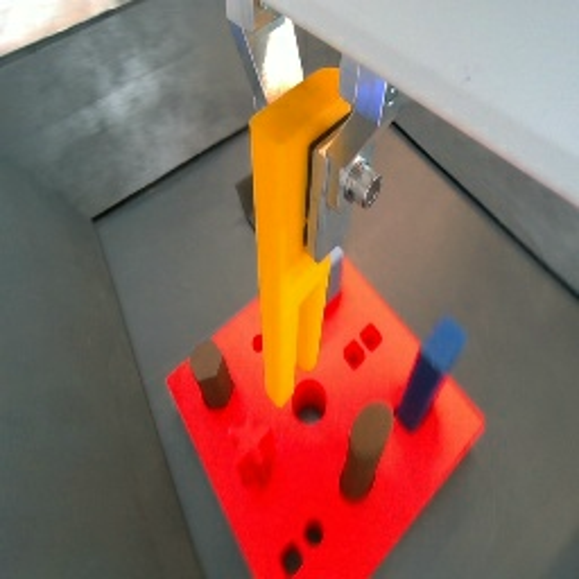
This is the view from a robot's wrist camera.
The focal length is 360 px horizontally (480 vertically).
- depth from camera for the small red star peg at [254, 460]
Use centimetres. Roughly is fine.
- 29 cm
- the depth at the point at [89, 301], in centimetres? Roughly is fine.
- 45 cm
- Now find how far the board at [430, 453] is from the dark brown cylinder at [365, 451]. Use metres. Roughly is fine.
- 0.13 m
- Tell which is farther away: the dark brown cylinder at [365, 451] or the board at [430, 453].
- the board
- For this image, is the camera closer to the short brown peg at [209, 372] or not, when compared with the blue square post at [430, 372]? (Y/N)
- N
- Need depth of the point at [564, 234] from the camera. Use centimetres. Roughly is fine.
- 45 cm
